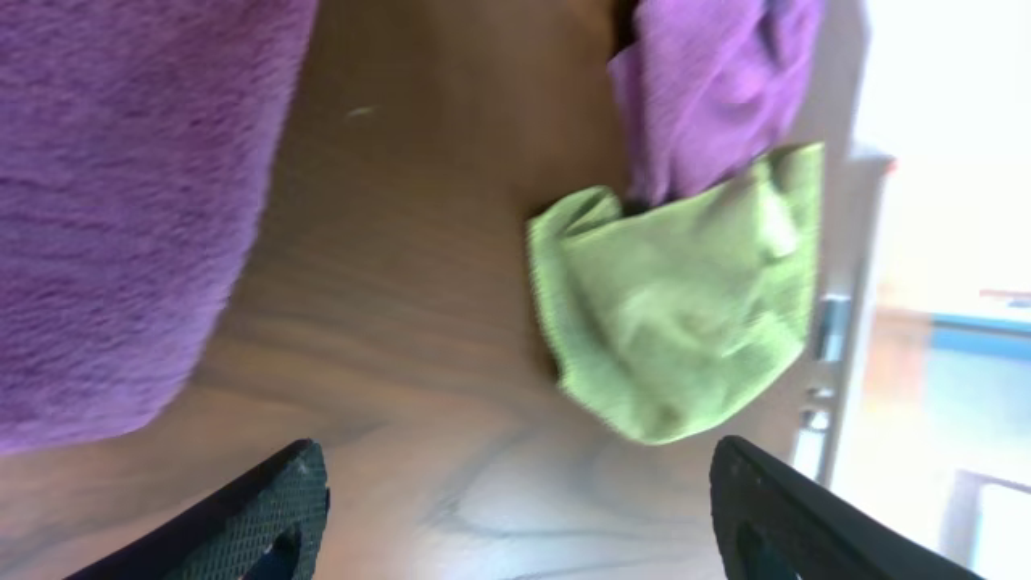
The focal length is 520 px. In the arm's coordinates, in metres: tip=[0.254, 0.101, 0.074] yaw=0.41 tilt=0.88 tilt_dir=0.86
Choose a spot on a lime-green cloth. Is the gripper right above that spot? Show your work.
Lime-green cloth: at (674, 287)
Where the gripper would land: (294, 388)
Offset right in the image ≈ 0.160 m
Offset up in the image ≈ 0.023 m
Image right, in the arm's axes = (cos(yaw), sin(yaw)) = (cos(0.41), sin(0.41)) = (0.917, 0.399)
Image up, in the arm's axes = (-sin(yaw), cos(yaw)) = (-0.399, 0.917)
Move = offset right × image right + offset up × image up = 0.160 × (0.917, 0.399) + 0.023 × (-0.399, 0.917) = (0.138, 0.085) m
Target = tip + move = (0.254, 0.101) + (0.138, 0.085) = (0.392, 0.186) m
Length of the move = √(0.138² + 0.085²) = 0.162 m
Lined up (within 0.02 m)? 0.162 ≥ 0.02, so no
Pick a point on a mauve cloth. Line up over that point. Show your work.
Mauve cloth: at (711, 74)
Where the gripper would land: (294, 388)
Offset right in the image ≈ 0.156 m
Offset up in the image ≈ 0.114 m
Image right, in the arm's axes = (cos(yaw), sin(yaw)) = (cos(0.41), sin(0.41)) = (0.917, 0.399)
Image up, in the arm's axes = (-sin(yaw), cos(yaw)) = (-0.399, 0.917)
Move = offset right × image right + offset up × image up = 0.156 × (0.917, 0.399) + 0.114 × (-0.399, 0.917) = (0.098, 0.167) m
Target = tip + move = (0.254, 0.101) + (0.098, 0.167) = (0.352, 0.268) m
Length of the move = √(0.098² + 0.167²) = 0.194 m
Already lined up (within 0.02 m)? 0.194 ≥ 0.02, so no
